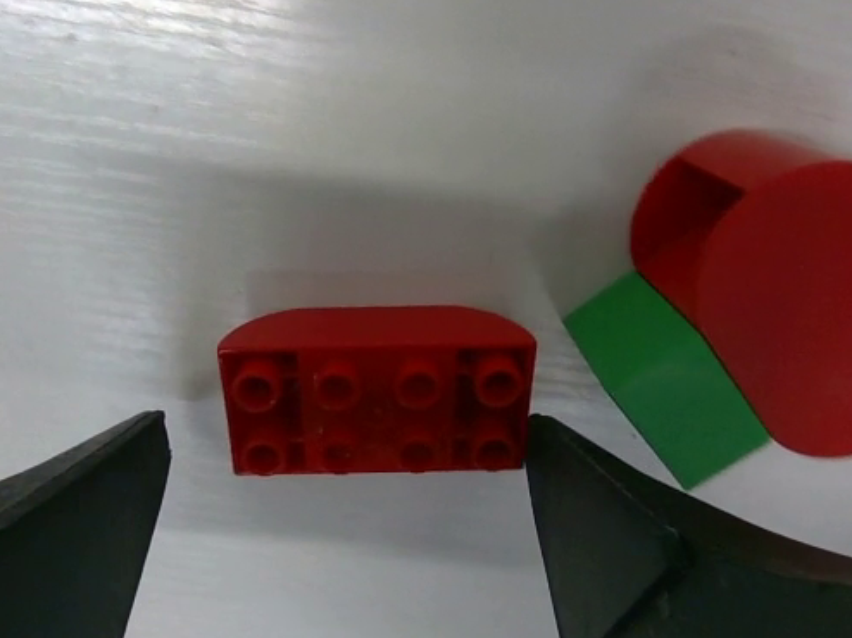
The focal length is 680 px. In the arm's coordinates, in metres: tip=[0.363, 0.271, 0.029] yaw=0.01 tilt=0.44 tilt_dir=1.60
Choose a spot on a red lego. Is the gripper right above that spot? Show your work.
Red lego: pixel (418, 387)
Going straight down, the gripper lands at: (343, 430)
Gap right in the image ≈ 0.015 m
Gap up in the image ≈ 0.016 m
Image right, in the arm's axes = (cos(yaw), sin(yaw)) = (cos(0.01), sin(0.01)) = (1.000, 0.010)
Image up, in the arm's axes = (-sin(yaw), cos(yaw)) = (-0.010, 1.000)
Move = gap right × image right + gap up × image up = 0.015 × (1.000, 0.010) + 0.016 × (-0.010, 1.000) = (0.015, 0.016) m
Goal = tip + move = (0.363, 0.271) + (0.015, 0.016) = (0.378, 0.287) m
Distance to move = √(0.015² + 0.016²) = 0.022 m
Lined up (within 0.02 m)? 0.022 ≥ 0.02, so no
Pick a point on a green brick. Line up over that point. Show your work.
Green brick: pixel (652, 361)
Going straight down, the gripper lands at: (343, 430)
Gap right in the image ≈ 0.057 m
Gap up in the image ≈ 0.025 m
Image right, in the arm's axes = (cos(yaw), sin(yaw)) = (cos(0.01), sin(0.01)) = (1.000, 0.010)
Image up, in the arm's axes = (-sin(yaw), cos(yaw)) = (-0.010, 1.000)
Move = gap right × image right + gap up × image up = 0.057 × (1.000, 0.010) + 0.025 × (-0.010, 1.000) = (0.057, 0.026) m
Goal = tip + move = (0.363, 0.271) + (0.057, 0.026) = (0.420, 0.297) m
Distance to move = √(0.057² + 0.026²) = 0.063 m
Lined up before the move (within 0.02 m)? 0.063 ≥ 0.02, so no
